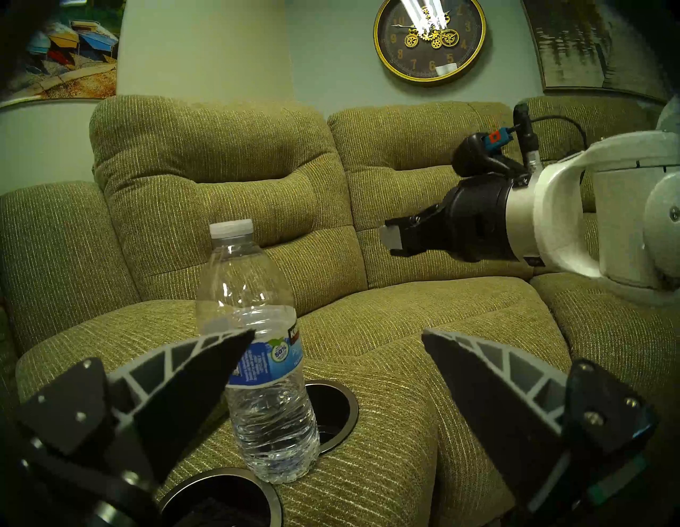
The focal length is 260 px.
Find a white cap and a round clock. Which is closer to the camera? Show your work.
White cap: at (239, 227), depth ≈ 16.0 cm
Round clock: at (428, 41), depth ≈ 114.8 cm
Depths: 16.0 < 114.8
Closer to the camera: white cap
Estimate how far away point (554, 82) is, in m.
0.952
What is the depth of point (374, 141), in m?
0.876
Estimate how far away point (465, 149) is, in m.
0.217
